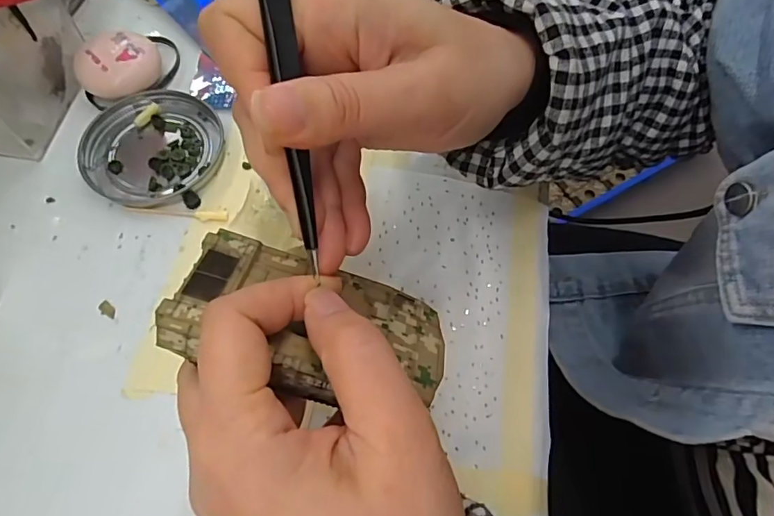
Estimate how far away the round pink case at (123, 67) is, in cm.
30.7
